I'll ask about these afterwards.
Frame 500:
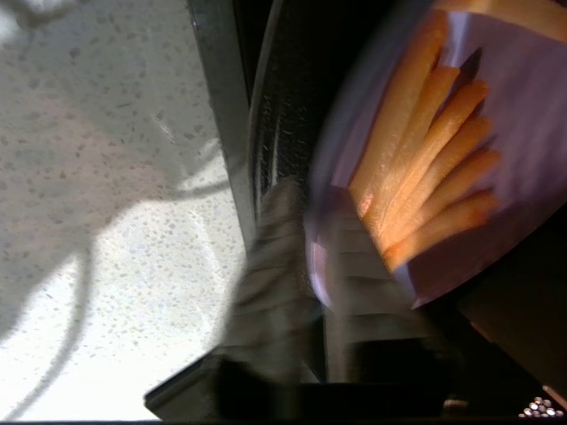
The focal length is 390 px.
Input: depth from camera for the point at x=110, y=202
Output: 193 mm
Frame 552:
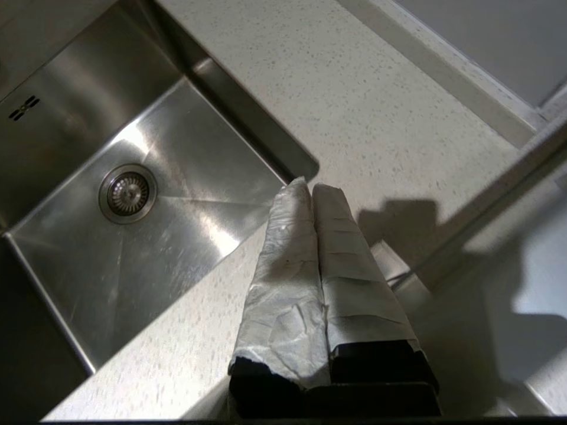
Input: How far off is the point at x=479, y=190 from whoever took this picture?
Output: 398 mm
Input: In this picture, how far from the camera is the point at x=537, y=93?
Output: 349 mm
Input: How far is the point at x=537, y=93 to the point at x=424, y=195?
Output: 133 mm
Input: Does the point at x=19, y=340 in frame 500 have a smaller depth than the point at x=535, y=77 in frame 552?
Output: Yes
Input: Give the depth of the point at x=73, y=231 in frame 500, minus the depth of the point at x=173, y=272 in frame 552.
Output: -318 mm
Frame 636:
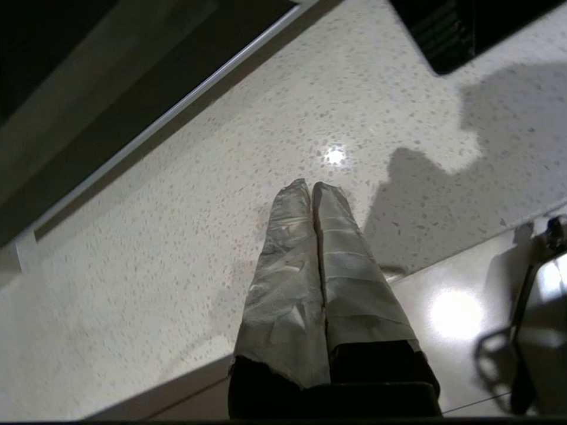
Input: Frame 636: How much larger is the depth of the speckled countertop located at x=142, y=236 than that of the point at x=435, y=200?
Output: 104 mm
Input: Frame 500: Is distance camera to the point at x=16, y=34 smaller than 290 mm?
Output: Yes
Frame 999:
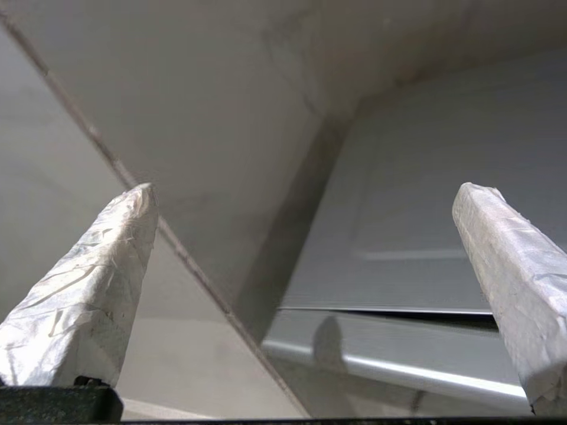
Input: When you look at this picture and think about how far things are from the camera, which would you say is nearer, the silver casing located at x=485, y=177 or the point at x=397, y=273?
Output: The point at x=397, y=273
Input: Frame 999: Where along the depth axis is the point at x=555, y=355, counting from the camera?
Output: 72 mm
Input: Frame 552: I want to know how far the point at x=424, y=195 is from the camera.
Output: 408 mm
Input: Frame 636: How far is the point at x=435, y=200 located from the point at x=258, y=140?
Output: 141 mm
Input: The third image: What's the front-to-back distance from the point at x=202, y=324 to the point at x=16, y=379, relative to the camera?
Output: 97 mm
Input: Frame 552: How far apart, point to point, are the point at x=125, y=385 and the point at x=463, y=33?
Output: 494 mm
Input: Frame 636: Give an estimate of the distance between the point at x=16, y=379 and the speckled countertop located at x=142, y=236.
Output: 240 mm
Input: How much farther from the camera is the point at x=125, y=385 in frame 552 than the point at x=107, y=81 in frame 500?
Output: 253 mm
